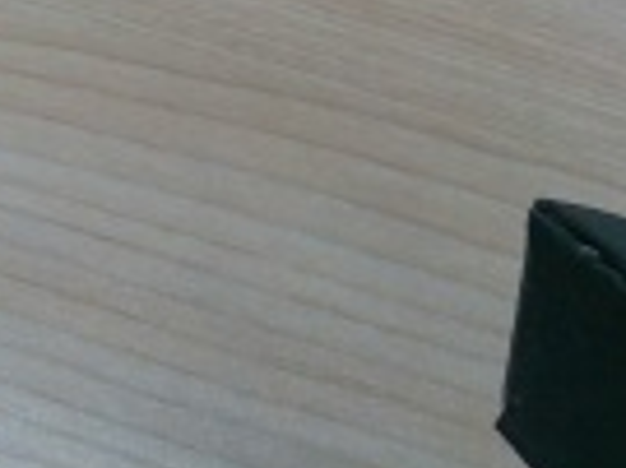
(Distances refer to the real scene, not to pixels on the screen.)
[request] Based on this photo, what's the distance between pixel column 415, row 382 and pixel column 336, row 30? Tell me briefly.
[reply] I'd say 0.067 meters.
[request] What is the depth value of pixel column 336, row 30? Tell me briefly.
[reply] It's 0.182 meters away.
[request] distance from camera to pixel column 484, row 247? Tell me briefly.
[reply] Its depth is about 0.161 meters.
